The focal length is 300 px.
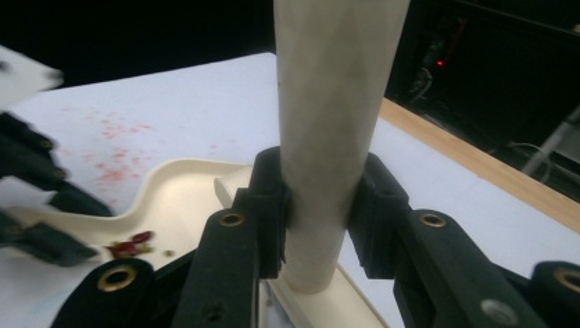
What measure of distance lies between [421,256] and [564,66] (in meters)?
1.609

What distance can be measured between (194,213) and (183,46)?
0.753 m

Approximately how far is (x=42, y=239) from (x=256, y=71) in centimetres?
37.4

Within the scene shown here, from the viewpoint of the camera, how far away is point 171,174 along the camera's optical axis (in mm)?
275

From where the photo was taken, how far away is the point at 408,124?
450 mm

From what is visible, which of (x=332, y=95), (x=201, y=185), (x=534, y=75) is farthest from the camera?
(x=534, y=75)

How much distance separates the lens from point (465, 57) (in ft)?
5.164

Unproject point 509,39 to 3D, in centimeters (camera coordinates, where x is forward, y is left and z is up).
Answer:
(136.0, -99.9, 56.4)

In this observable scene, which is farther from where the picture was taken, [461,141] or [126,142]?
[461,141]

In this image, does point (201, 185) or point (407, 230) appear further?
point (201, 185)

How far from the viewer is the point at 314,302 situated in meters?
0.138

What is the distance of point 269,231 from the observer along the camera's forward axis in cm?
7.8

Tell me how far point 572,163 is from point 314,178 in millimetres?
1667

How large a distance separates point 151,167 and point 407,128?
343 mm

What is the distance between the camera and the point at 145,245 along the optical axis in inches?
8.73

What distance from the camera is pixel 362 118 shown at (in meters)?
0.066

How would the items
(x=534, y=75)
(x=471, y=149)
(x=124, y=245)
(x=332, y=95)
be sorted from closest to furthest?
(x=332, y=95) → (x=124, y=245) → (x=471, y=149) → (x=534, y=75)

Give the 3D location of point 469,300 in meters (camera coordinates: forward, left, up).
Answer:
(0.049, -0.030, -0.022)

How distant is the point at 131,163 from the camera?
0.286 m

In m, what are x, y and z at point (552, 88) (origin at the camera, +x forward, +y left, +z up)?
(1.242, -1.089, 0.314)

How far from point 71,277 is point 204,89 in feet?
0.922

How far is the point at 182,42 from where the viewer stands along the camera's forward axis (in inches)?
33.63

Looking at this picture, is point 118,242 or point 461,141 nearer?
point 118,242
